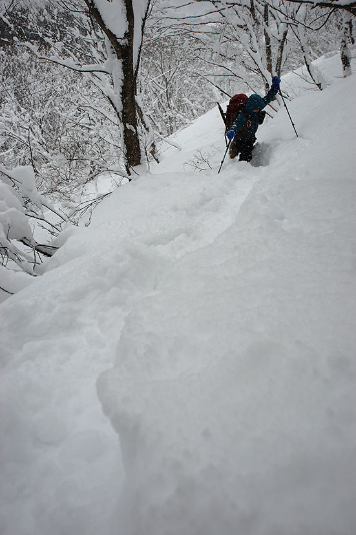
- Estimate the distance from the camera to point column 136, row 376. Report lengths in feet. Reply in plain English.
- Point column 136, row 376 appears at a camera distance of 5.0 feet.
- Please tell me the depth of the trekking pole at column 287, row 112 as seen from the camera. Report lengths in feet. Reply in plain English.
- The trekking pole at column 287, row 112 appears at a camera distance of 13.3 feet.
- Estimate depth: the red backpack. Report lengths in feet. Reply in plain English.
- Measured from the camera, the red backpack is 13.7 feet away.
- Does point column 233, row 16 lie farther from the camera than the blue jacket? Yes or no?
- yes
- Estimate the distance from the camera to the person climbing snow slope at column 249, row 123. Report lengths in feet. Reply in plain English.
- The distance between the lens and the person climbing snow slope at column 249, row 123 is 13.3 feet.
- Check if point column 26, row 400 is closer to camera than point column 128, row 77. Yes or no?
- yes
